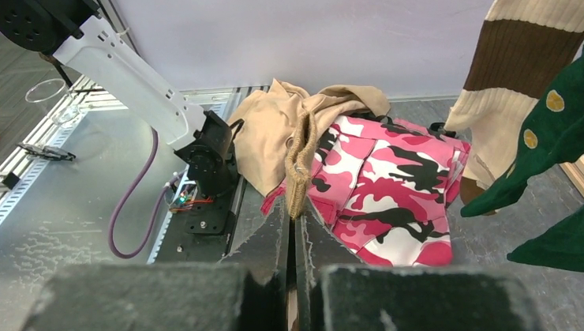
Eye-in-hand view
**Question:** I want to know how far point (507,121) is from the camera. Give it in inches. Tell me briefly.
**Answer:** The depth at point (507,121) is 12.8 inches.

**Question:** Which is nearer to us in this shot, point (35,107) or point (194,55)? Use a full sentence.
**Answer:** Weighing point (35,107) against point (194,55) for camera distance, the nearer is point (194,55).

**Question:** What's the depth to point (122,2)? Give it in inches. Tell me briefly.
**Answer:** Point (122,2) is at a depth of 28.2 inches.

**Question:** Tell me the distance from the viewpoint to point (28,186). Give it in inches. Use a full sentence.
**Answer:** The estimated depth of point (28,186) from the camera is 28.3 inches.

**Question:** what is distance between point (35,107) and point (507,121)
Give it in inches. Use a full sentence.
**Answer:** The real-world distance between point (35,107) and point (507,121) is approximately 119.5 inches.

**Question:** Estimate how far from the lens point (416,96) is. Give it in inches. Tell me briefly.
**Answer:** Point (416,96) lies at roughly 29.4 inches from the camera.

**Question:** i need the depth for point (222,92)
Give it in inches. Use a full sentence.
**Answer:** Relative to the camera, point (222,92) sits at a depth of 33.1 inches.

